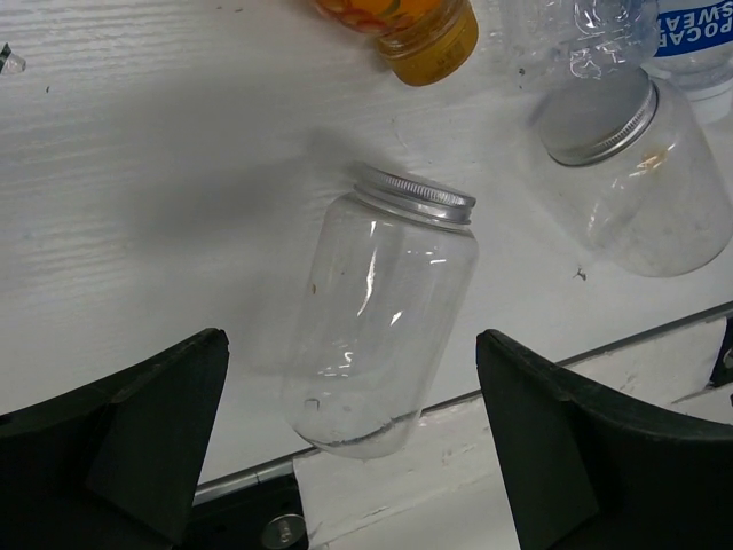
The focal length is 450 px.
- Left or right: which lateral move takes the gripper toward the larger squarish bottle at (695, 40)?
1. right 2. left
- 1
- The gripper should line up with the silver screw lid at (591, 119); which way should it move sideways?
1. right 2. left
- 1
